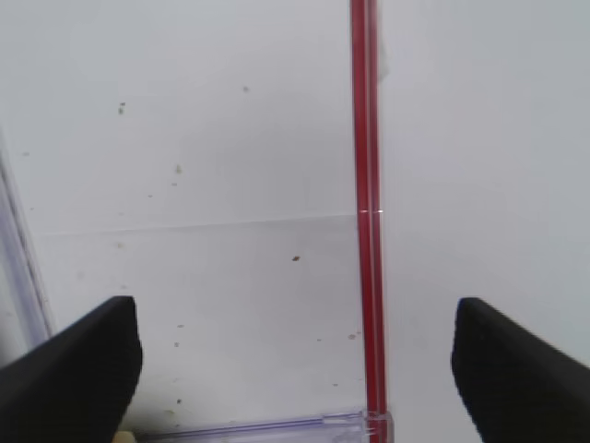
The red strip near [375, 357] is to the right of the end effector, true? -> yep
How far above or below the gripper's pointing line is the red strip near [375, 357] in the wrist camera image? Use centimeters. -> 8.4 cm down
What depth does the camera see the red strip near [375, 357] at? Use centimeters. -> 23.5 cm
